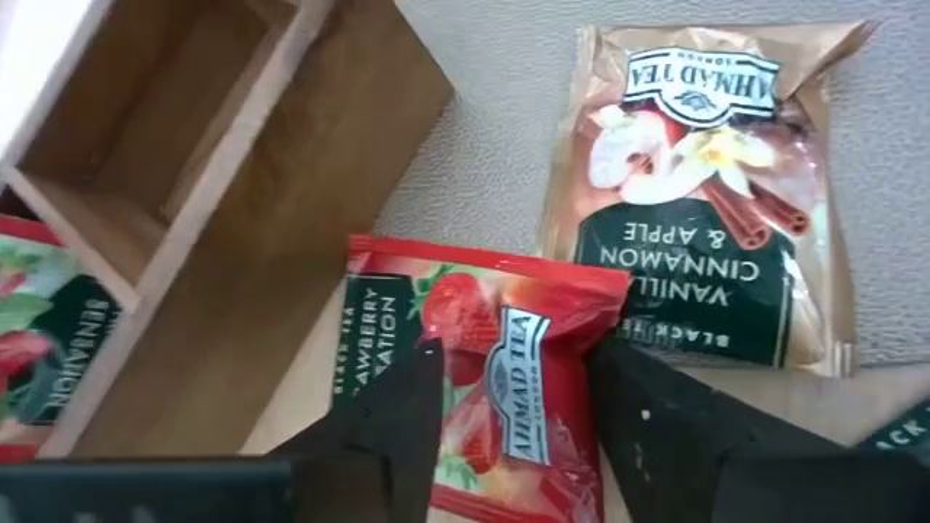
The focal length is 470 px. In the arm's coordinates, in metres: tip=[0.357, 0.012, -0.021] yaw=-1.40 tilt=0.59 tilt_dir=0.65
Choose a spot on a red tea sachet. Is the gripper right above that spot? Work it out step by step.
Red tea sachet: at (487, 385)
Where the gripper would land: (512, 348)
Gap right in the picture ≈ -0.001 m
Gap up in the picture ≈ -0.008 m
Picture right, in the arm's axes = (cos(yaw), sin(yaw)) = (cos(-1.40), sin(-1.40)) = (0.170, -0.985)
Picture up, in the arm's axes = (-sin(yaw), cos(yaw)) = (0.985, 0.170)
Move = gap right × picture right + gap up × picture up = -0.001 × (0.170, -0.985) + (-0.008) × (0.985, 0.170) = (-0.008, 0.000) m
Target = tip + move = (0.357, 0.012) + (-0.008, 0.000) = (0.349, 0.012) m
Length of the move = √((-0.008)² + 0.000²) = 0.008 m
Lined up (within 0.02 m)? 0.008 < 0.02, so yes
